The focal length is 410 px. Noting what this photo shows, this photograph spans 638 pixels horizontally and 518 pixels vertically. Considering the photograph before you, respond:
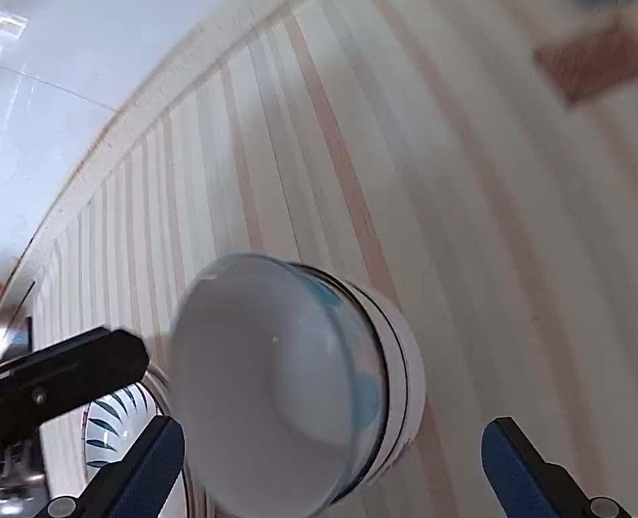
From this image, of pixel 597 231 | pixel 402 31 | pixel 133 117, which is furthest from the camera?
pixel 133 117

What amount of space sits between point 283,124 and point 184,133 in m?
0.135

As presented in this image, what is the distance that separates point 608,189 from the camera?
0.491ft

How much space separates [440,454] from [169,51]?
43.4 cm

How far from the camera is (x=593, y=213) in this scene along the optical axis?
153mm

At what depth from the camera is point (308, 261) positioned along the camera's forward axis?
0.245 m

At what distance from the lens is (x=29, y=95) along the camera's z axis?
35.5cm

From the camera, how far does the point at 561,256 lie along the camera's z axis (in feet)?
0.523

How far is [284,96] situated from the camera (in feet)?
0.954

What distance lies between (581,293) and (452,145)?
98 millimetres

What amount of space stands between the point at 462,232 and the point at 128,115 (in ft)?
1.348

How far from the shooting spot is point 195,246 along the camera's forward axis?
0.318 m

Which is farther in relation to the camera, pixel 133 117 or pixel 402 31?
pixel 133 117

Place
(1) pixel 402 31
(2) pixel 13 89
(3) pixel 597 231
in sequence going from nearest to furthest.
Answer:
(3) pixel 597 231
(1) pixel 402 31
(2) pixel 13 89

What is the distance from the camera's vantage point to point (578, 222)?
15.7cm

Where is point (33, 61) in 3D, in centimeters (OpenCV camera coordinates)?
(-29.5, -21.5, 32.1)

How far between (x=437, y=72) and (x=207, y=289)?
0.563 feet

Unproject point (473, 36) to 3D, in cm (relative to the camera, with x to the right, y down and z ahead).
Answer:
(8.7, -13.1, 20.4)

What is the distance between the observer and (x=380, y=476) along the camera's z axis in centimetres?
18.7

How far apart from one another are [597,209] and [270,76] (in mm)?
252

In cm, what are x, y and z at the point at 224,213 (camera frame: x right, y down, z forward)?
(-7.0, -3.5, 30.3)

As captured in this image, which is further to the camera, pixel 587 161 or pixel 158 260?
pixel 158 260

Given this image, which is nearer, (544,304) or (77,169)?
(544,304)
